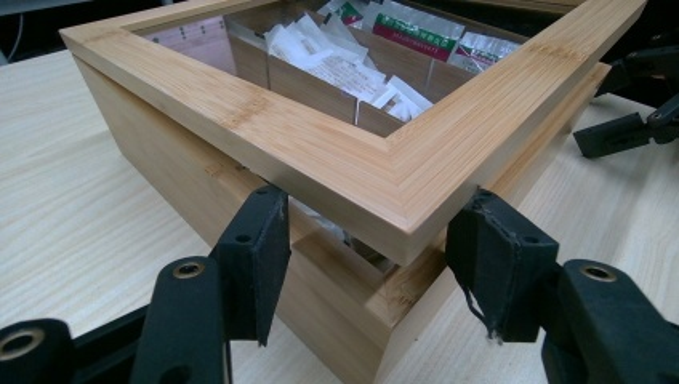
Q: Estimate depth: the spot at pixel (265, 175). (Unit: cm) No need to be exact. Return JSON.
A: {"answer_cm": 9}
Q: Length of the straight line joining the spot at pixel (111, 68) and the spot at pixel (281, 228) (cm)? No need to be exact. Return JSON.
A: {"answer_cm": 13}
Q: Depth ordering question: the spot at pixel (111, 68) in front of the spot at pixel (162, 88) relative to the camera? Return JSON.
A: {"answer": false}
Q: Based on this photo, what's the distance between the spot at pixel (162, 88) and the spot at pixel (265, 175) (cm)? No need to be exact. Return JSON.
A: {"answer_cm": 6}
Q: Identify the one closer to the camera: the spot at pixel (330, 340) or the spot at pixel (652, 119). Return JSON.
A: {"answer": "spot at pixel (330, 340)"}
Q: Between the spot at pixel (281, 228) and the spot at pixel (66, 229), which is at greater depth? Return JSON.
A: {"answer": "spot at pixel (66, 229)"}
